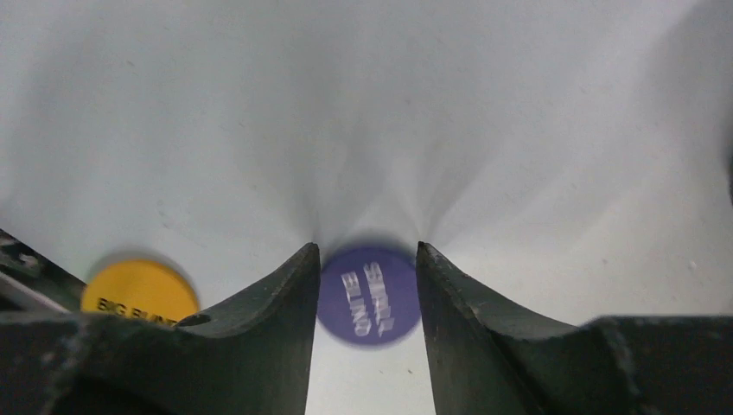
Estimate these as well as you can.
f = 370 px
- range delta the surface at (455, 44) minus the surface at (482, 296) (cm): 4
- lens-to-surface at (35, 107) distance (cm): 13
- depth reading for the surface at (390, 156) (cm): 14
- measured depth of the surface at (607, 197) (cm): 14
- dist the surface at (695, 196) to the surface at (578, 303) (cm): 6
